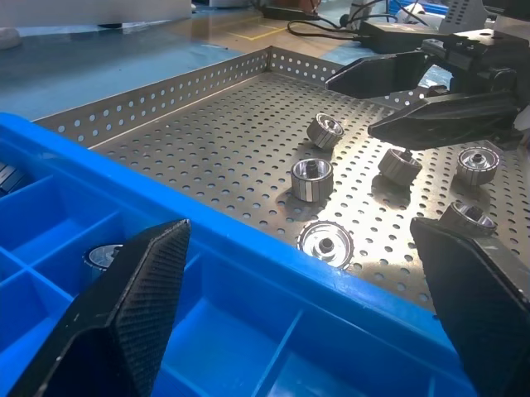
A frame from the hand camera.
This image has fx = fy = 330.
[request] Tap the shiny ribbed metal roller at (398, 165) on its right side, camera view. Does the shiny ribbed metal roller at (398, 165) end up closer or farther, relative to the small shiny silver ribbed roller at (311, 174)?
[reply] Closer
[request] Suppose something hits the small shiny silver ribbed roller at (311, 174) on the side next to the shiny ribbed metal roller at (398, 165). Does the small shiny silver ribbed roller at (311, 174) move left or right in the image?
[reply] Left
